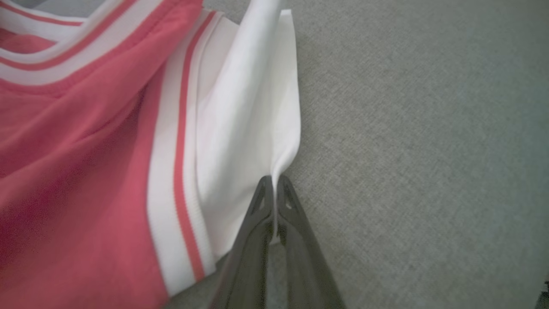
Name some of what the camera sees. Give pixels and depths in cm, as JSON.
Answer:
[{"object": "sleeve", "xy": [240, 107], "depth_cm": 9.9}]

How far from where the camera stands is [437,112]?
5.41 inches

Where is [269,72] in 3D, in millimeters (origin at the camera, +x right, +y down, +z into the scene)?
(-3, -51, 117)

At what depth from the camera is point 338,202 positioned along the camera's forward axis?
108 millimetres

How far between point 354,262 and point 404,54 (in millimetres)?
155

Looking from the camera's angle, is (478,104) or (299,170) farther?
(478,104)

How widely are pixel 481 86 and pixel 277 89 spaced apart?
0.154 metres

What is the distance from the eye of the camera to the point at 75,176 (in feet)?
0.298

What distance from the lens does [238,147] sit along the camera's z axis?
0.322ft

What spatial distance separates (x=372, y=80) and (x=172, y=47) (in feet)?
0.409

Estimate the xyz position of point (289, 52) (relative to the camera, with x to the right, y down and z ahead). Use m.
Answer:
(0.009, -0.066, 0.124)

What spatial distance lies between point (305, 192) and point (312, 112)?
0.161 ft

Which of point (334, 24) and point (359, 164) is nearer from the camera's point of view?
point (359, 164)

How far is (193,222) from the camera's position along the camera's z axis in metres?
0.083

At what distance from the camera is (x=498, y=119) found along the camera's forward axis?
0.138 meters

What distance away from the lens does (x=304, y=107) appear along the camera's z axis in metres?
0.126

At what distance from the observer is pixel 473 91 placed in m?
0.144

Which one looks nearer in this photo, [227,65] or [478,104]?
[227,65]
